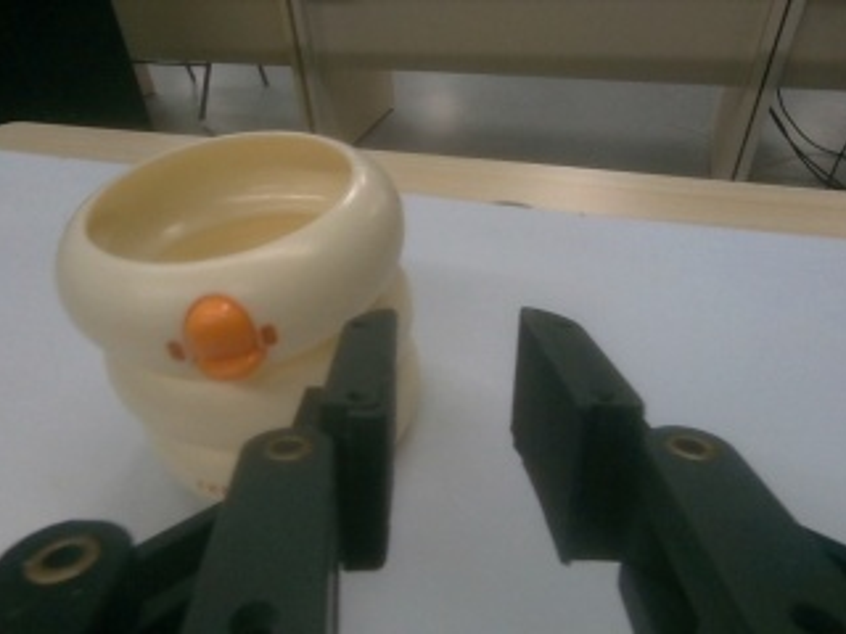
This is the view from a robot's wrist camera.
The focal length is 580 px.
The real-world width of the orange knob is close to 2 centimetres.
